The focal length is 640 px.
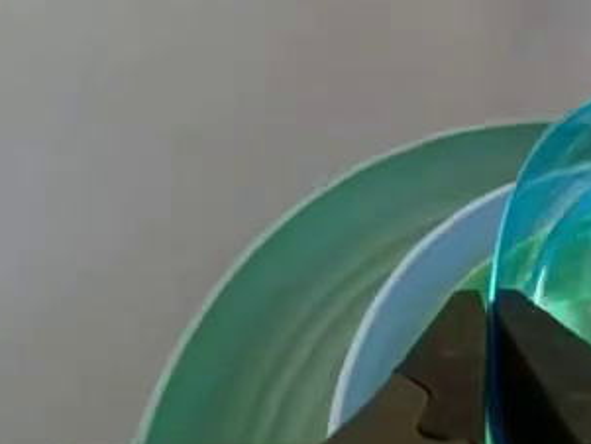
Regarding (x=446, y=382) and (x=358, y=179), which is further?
(x=358, y=179)

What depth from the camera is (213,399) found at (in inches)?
6.55

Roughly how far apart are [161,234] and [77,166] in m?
0.058

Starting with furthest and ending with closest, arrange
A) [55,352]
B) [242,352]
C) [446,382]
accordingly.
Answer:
[55,352]
[242,352]
[446,382]

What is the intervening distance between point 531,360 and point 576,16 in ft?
1.064

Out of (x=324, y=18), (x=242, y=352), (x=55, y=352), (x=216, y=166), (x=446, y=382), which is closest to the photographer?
(x=446, y=382)

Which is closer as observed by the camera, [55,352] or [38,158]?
[55,352]

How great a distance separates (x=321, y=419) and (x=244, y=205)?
113 mm

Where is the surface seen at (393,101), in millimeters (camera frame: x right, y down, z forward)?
(47, -58, 303)

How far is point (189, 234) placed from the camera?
259 millimetres

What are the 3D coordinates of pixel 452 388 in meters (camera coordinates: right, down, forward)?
(0.017, 0.018, 0.068)

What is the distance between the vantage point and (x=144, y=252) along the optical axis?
254mm

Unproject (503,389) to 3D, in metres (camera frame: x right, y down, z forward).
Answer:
(0.029, 0.024, 0.086)

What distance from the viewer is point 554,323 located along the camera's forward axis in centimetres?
8.5

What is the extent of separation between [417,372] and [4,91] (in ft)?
1.011

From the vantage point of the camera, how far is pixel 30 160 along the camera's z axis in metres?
0.296

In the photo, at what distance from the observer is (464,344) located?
80 mm

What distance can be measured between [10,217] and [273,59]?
14.1 centimetres

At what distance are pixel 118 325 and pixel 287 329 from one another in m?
0.075

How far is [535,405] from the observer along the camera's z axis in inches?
2.86

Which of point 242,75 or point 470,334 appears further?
point 242,75

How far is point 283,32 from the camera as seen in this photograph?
0.350 meters

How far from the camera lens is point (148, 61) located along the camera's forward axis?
340mm
